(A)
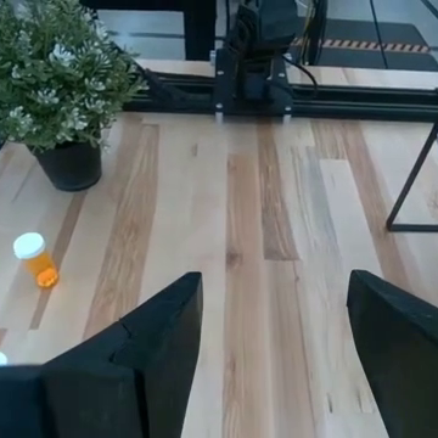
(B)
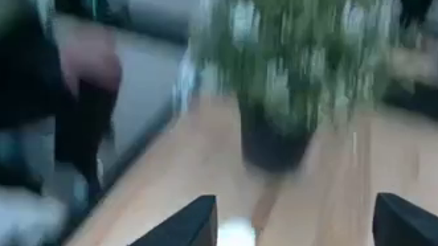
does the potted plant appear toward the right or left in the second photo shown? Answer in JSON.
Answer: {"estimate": "right"}
